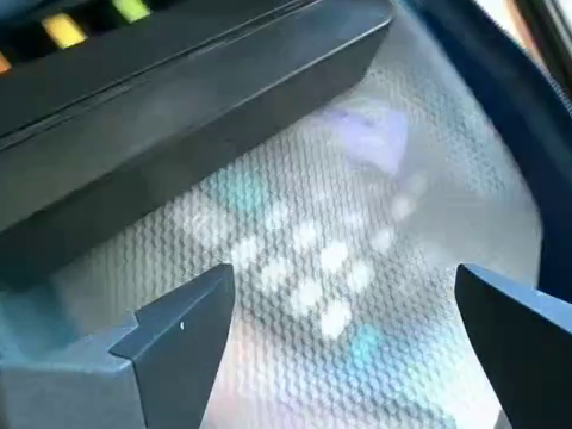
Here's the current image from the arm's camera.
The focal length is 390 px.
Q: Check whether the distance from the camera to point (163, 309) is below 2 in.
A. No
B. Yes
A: A. No
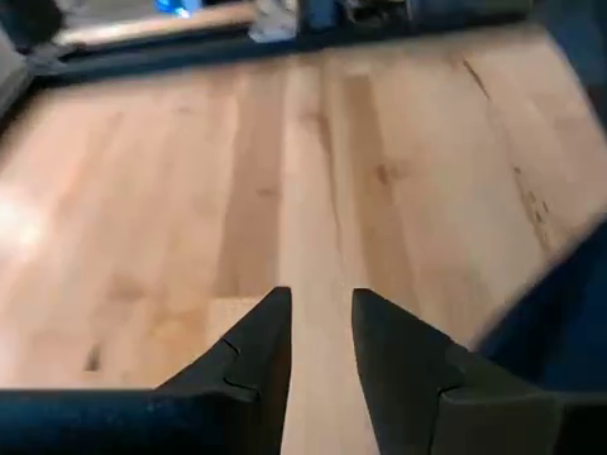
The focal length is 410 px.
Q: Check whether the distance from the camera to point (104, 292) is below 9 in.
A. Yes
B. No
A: B. No
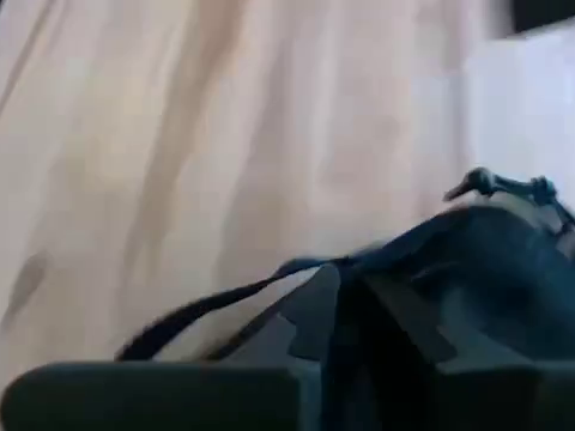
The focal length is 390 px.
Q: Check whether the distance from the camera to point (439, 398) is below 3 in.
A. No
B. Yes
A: B. Yes
